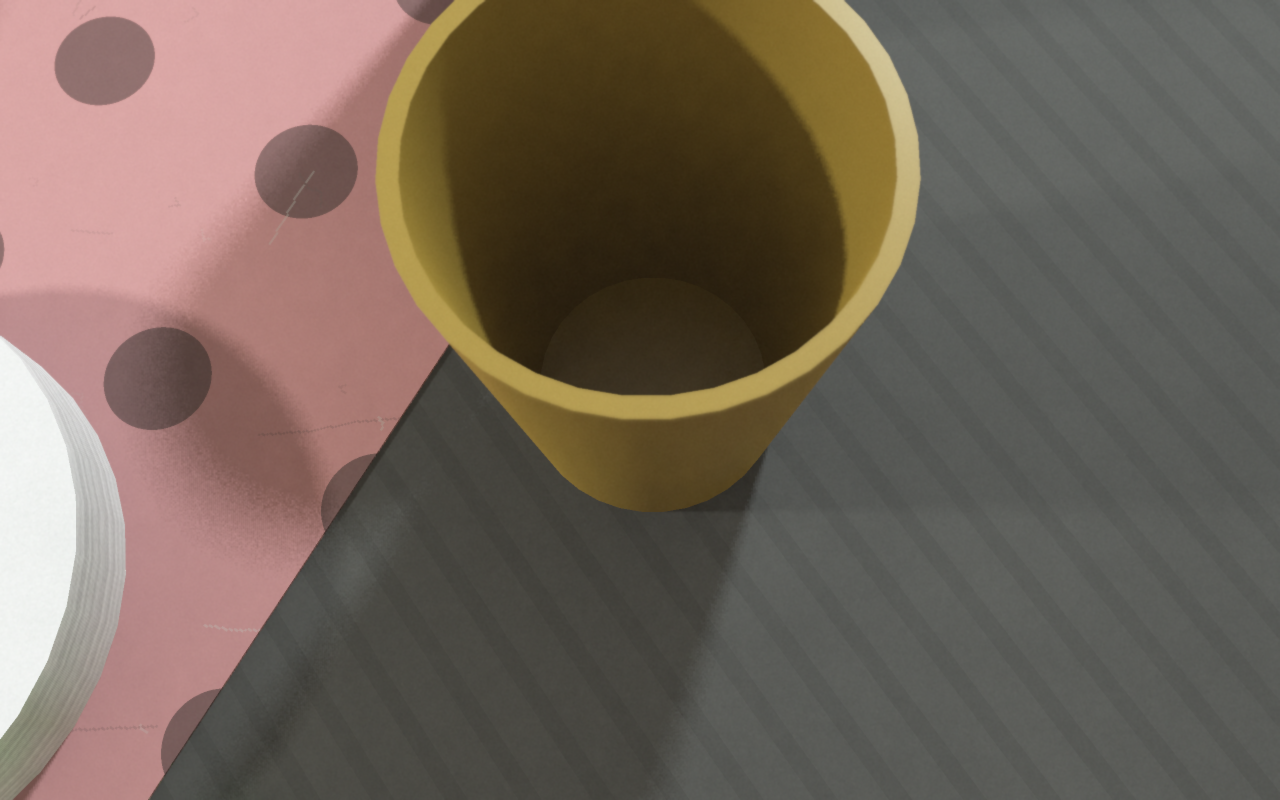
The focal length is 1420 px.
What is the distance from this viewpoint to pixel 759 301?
26.8 centimetres

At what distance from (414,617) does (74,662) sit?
6.0 cm

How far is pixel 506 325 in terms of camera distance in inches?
9.79

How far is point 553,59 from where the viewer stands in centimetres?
21.4

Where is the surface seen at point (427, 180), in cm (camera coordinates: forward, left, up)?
(20.0, 3.0, 3.1)

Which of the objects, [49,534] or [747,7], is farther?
[49,534]

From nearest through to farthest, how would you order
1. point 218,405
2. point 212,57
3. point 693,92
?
point 693,92 → point 218,405 → point 212,57

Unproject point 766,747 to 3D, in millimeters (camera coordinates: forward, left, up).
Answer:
(260, -23, -64)

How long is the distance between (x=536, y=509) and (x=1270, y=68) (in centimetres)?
18.0

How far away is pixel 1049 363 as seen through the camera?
0.281 m

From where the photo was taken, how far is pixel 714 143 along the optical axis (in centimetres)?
23.7

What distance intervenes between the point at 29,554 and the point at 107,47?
118mm

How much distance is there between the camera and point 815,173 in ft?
0.723

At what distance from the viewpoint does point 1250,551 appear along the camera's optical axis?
0.270 metres

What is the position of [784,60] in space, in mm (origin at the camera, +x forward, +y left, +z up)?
(208, -21, 50)

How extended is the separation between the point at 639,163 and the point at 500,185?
0.029m

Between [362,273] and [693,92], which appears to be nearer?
[693,92]

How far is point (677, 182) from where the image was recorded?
0.823ft

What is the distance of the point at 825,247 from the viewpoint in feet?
0.739

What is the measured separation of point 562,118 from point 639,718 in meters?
0.110

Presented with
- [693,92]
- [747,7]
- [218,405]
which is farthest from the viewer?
[218,405]

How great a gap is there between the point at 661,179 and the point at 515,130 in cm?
3.7

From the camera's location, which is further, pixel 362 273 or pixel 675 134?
pixel 362 273
